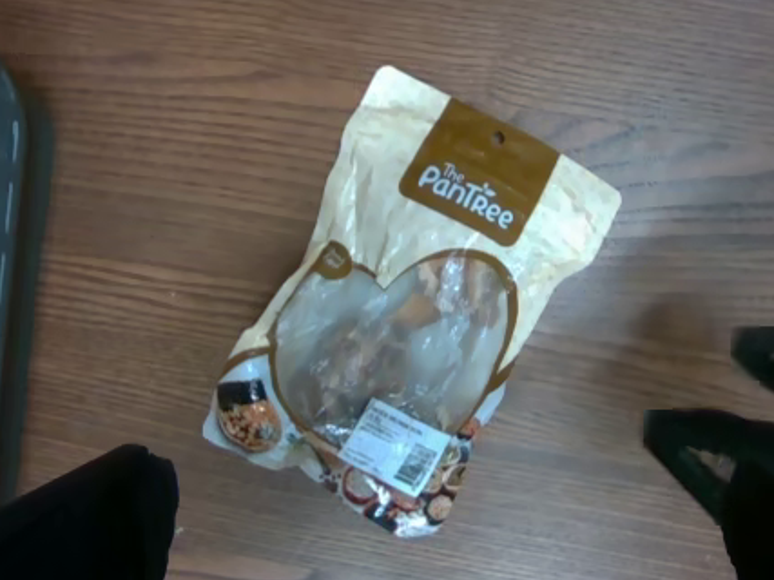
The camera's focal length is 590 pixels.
In actual dimensions, is the snack pouch or the white barcode label shorter in length? the white barcode label
vertically in the picture, does the snack pouch go down or up to reach the white barcode label? down
